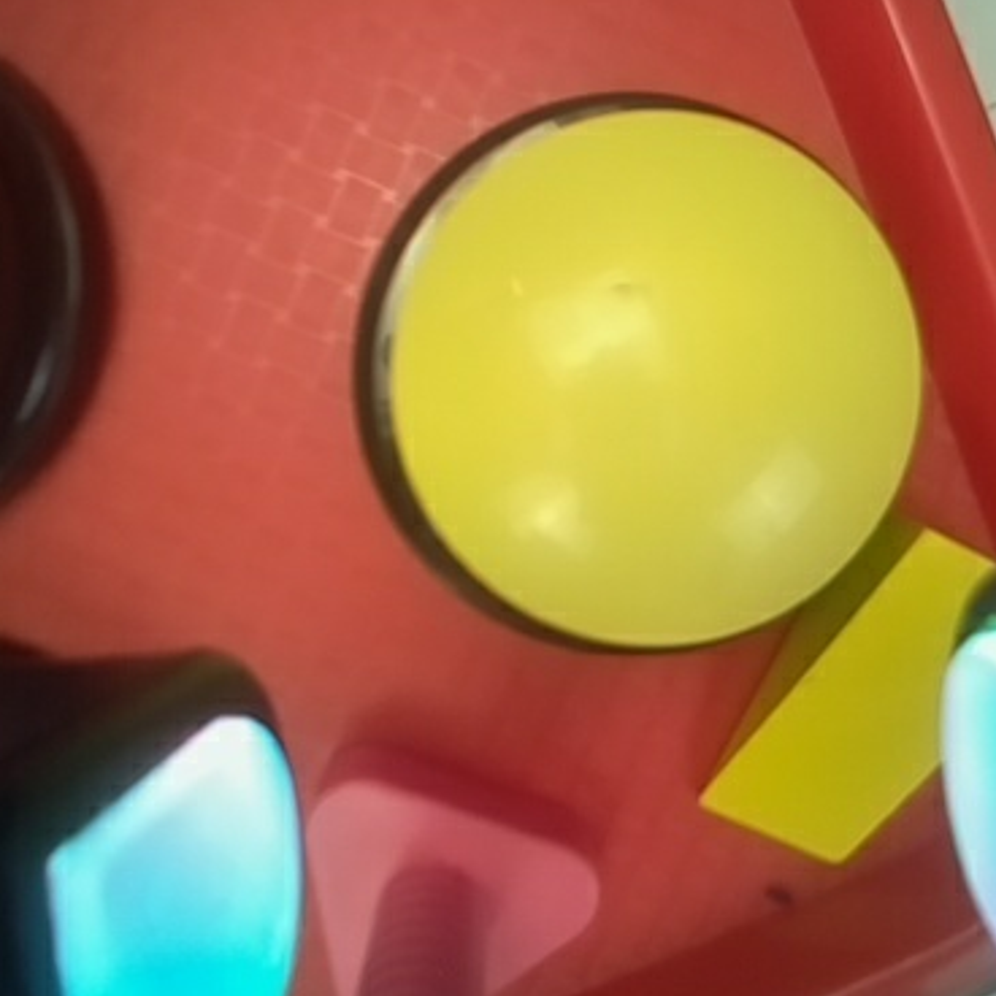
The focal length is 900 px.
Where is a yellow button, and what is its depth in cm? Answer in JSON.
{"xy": [653, 372], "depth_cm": 11.2}
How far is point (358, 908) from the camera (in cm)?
13.9
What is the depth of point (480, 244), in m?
0.11
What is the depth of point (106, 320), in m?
0.14
